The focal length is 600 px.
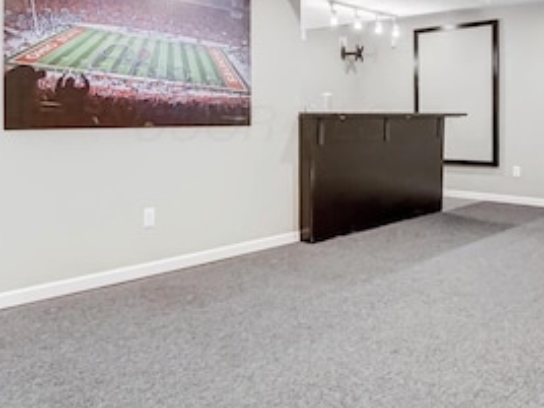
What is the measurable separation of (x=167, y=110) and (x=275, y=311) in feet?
4.83

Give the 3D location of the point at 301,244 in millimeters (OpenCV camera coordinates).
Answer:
(224, 293, 4768)

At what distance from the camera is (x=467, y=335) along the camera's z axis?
2.86 metres

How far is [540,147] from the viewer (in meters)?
6.67

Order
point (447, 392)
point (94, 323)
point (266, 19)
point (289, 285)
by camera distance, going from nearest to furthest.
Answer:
point (447, 392), point (94, 323), point (289, 285), point (266, 19)

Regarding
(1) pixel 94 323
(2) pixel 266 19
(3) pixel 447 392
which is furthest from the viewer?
(2) pixel 266 19

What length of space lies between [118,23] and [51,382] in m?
2.06

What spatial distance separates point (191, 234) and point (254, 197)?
0.62 meters

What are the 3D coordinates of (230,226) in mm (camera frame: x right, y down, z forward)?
(-301, 141, 4366)

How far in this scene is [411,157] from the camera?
19.1 feet

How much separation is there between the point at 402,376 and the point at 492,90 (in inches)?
209

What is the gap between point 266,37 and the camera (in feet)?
14.6

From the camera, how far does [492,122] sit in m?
7.00

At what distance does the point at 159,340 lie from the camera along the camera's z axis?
279 centimetres

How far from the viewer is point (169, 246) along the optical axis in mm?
3988

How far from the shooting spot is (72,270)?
3505 mm

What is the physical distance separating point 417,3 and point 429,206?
2.09 metres

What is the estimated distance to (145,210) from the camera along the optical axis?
3808mm

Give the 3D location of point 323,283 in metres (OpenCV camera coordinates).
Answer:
(0.31, 0.45, 3.70)

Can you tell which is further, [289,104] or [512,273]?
[289,104]

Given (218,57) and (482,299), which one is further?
(218,57)

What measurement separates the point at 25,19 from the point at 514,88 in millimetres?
5476
